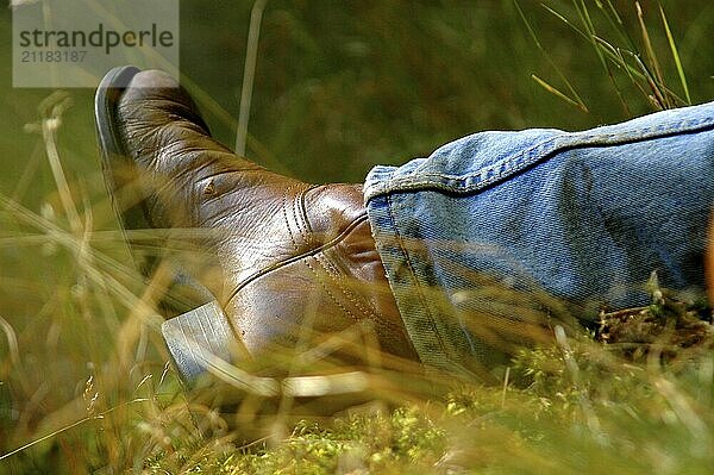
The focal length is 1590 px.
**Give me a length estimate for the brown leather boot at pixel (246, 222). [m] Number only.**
0.37

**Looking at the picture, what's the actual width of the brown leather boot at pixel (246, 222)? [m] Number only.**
0.12

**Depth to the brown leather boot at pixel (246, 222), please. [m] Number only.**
1.47

